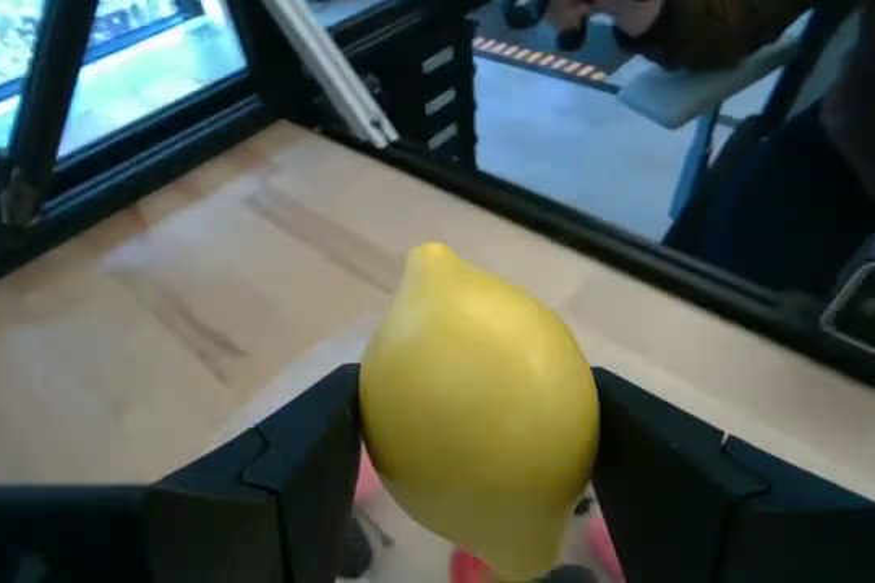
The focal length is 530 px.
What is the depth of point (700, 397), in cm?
24.0
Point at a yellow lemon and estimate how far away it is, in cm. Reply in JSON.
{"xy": [480, 425], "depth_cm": 8.1}
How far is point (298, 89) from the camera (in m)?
0.44
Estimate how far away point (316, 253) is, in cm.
33.0
